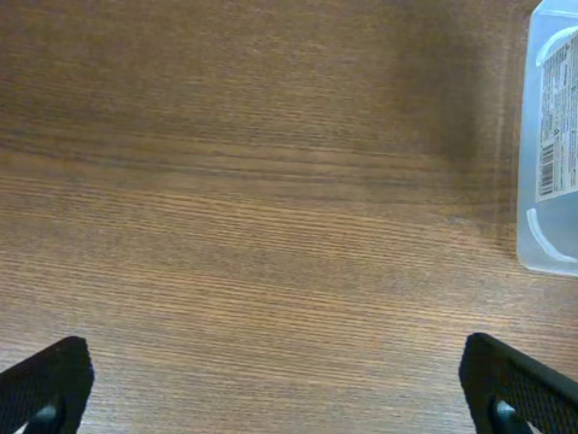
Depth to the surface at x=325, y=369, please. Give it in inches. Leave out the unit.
8.5
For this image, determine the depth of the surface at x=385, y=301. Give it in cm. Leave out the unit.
22.3
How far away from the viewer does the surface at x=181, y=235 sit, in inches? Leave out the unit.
8.8
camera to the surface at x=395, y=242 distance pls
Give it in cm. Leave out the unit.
22.8
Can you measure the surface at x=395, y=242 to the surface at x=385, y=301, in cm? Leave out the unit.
3.4
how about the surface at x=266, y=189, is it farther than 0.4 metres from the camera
no
